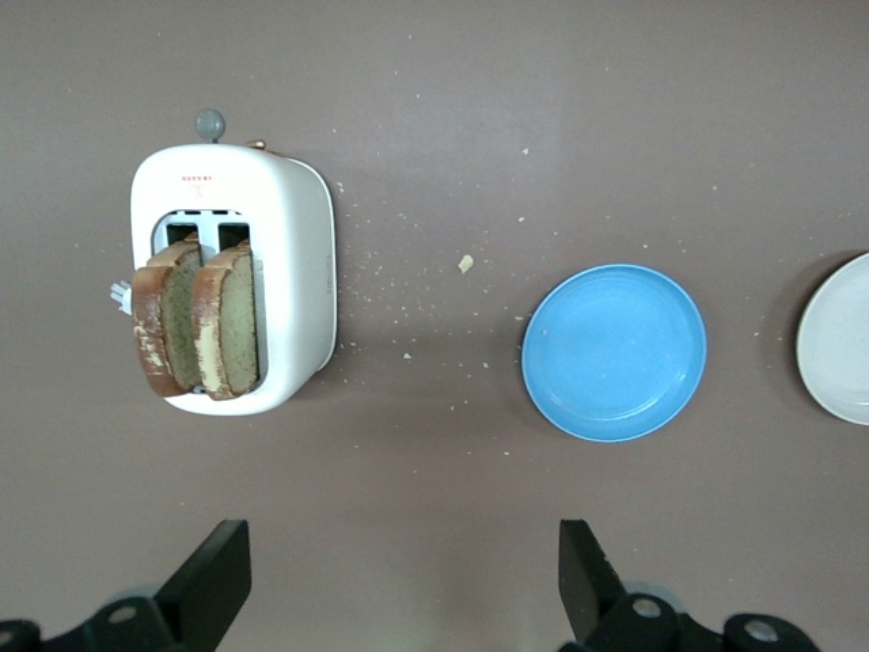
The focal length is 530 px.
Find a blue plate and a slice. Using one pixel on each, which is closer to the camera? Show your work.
Blue plate: at (614, 349), depth: about 58.5 cm
Slice: at (164, 281), depth: about 36.4 cm
Depths: 36.4 < 58.5
Closer: slice
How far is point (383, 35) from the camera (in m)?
0.528
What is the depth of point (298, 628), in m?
0.676
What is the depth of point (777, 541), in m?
0.634
